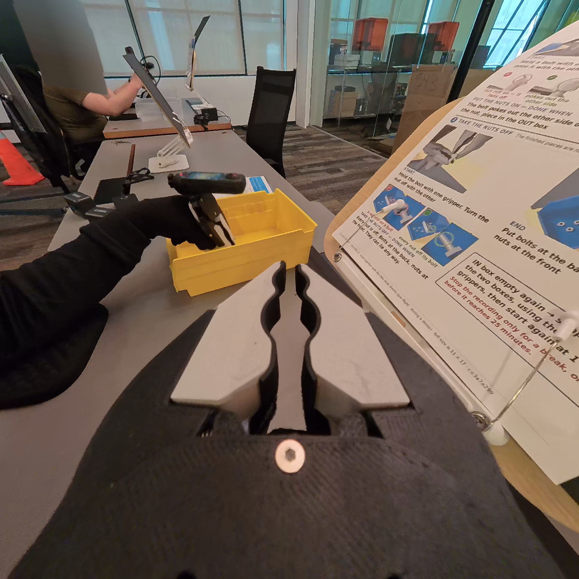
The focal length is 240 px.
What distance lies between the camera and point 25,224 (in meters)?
2.071

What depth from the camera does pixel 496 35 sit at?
3.379 meters

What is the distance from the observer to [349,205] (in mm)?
329

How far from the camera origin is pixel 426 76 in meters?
2.559

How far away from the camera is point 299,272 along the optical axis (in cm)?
12.3

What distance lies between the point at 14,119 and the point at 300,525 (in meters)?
2.220

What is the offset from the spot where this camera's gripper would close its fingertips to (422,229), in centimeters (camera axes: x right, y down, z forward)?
(13.5, -4.7, 9.5)

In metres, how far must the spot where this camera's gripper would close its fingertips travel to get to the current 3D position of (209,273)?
0.343

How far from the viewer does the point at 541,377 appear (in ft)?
0.517

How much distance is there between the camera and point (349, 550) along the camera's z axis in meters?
0.038

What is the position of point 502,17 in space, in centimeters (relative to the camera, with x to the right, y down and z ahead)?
(294.4, -376.6, 336.1)

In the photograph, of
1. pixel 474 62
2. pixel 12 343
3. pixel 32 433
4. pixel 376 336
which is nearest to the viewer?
pixel 376 336

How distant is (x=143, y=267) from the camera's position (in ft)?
1.830

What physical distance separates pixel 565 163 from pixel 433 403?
249 millimetres

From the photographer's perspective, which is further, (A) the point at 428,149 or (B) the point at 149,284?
(B) the point at 149,284

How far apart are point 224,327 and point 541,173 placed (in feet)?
0.895

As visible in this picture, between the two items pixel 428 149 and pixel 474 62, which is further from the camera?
pixel 474 62

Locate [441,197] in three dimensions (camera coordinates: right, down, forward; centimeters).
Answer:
(15.3, -9.2, 24.5)

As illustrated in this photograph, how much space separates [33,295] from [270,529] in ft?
1.635

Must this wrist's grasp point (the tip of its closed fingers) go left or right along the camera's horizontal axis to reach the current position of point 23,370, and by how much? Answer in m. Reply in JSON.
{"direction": "left", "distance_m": 0.388}

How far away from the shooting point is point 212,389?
0.219ft

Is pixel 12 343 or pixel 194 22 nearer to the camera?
pixel 12 343

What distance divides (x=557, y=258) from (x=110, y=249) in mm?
537

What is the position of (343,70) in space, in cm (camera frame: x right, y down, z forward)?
(95.0, -381.8, 423.9)

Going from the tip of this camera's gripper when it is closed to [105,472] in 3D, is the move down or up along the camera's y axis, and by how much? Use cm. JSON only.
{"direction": "down", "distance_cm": 5.2}

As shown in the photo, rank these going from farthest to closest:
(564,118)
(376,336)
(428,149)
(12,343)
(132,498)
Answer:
(12,343)
(428,149)
(564,118)
(376,336)
(132,498)

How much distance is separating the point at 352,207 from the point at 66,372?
0.470 m
